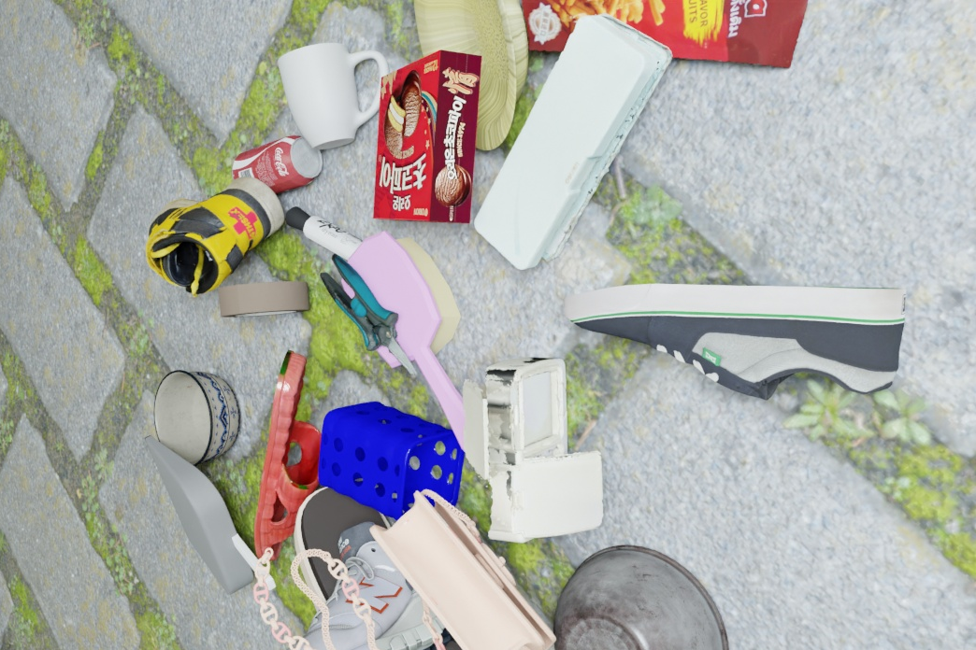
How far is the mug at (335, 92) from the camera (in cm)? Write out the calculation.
Opposite edges: (279, 72), (388, 72)
Actual size ≈ 10.8 cm
Size in the image = 388 - 279 = 109 px
Focal length ≈ 860 px
Distance = focal length * actual size / size in the image = 860 * 10.8 / 109 = 85.2 cm
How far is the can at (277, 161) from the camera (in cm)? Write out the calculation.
Opposite edges: (234, 179), (319, 150)
Actual size ≈ 9.6 cm
Size in the image = sqrt((319 - 234)^2 + (179 - 150)^2) = 90 px
Distance = focal length * actual size / size in the image = 860 * 9.6 / 90 = 91.7 cm
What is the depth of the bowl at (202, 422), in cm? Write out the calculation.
Opposite edges: (196, 371), (196, 464)
Actual size ≈ 11.1 cm
Size in the image = 464 - 371 = 93 px
Distance = focal length * actual size / size in the image = 860 * 11.1 / 93 = 102.6 cm
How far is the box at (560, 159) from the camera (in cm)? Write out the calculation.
Opposite edges: (634, 28), (504, 257)
Actual size ≈ 20.5 cm
Size in the image = sqrt((634 - 504)^2 + (257 - 28)^2) = 263 px
Distance = focal length * actual size / size in the image = 860 * 20.5 / 263 = 67.0 cm
